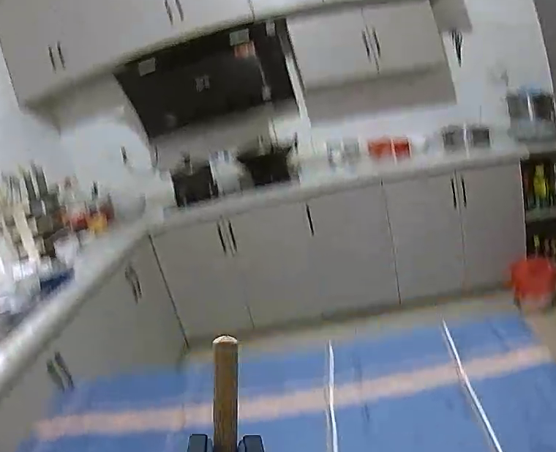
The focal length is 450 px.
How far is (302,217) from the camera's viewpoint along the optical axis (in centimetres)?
221.4

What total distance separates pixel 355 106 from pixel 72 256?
1763mm

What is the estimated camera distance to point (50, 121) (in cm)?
258.2

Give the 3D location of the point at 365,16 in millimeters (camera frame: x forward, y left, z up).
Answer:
(2181, -481, 1127)

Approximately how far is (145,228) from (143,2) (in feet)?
4.01

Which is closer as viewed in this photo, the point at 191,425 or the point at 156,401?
the point at 191,425

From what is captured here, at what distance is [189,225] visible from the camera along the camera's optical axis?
2230 mm

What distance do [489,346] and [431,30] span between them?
2108mm

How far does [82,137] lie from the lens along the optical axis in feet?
8.76

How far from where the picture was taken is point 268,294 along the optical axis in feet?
7.65

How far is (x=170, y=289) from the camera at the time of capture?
232.9cm

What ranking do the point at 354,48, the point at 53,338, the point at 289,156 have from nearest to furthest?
the point at 53,338, the point at 354,48, the point at 289,156

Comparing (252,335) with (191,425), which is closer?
(191,425)

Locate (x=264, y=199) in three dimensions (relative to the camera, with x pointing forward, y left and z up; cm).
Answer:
(219.6, 6.4, 12.9)

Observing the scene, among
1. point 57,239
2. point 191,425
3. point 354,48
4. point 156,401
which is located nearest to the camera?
point 191,425

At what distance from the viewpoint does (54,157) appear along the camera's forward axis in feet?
8.28

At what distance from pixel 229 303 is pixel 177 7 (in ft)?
5.26

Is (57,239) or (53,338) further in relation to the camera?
(57,239)

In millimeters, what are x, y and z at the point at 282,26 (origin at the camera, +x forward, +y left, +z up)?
(2253, -51, 1077)

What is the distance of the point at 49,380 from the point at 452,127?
250.0cm

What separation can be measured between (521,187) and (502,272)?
48.2 cm

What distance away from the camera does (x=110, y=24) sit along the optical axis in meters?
2.13

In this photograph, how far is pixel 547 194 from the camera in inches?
85.61
